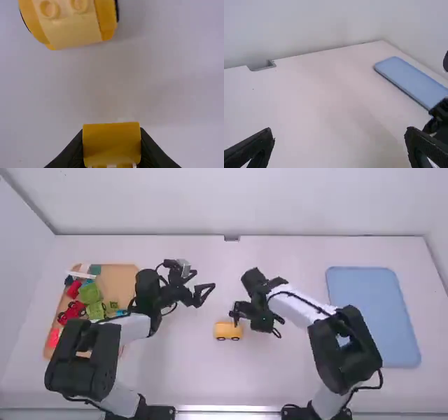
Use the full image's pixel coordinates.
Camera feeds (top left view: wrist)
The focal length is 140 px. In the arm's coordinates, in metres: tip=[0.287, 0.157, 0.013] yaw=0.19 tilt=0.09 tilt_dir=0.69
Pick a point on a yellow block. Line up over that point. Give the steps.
Yellow block: pixel (112, 143)
Where the gripper would land: (113, 135)
Error right in the picture ≈ -0.002 m
Error up in the picture ≈ 0.011 m, after correcting for the viewing angle (in raw pixels, the point is below the landing spot)
Picture right, in the arm's axes = (cos(yaw), sin(yaw)) = (cos(0.19), sin(0.19)) = (0.982, 0.189)
Picture up, in the arm's axes = (-sin(yaw), cos(yaw)) = (-0.189, 0.982)
Move = error right × picture right + error up × picture up = -0.002 × (0.982, 0.189) + 0.011 × (-0.189, 0.982) = (-0.004, 0.010) m
Goal = tip + move = (0.287, 0.157) + (-0.004, 0.010) = (0.283, 0.167) m
Distance to move = √((-0.004)² + 0.010²) = 0.011 m
Lined up before the move (within 0.02 m)? 0.011 < 0.02, so yes
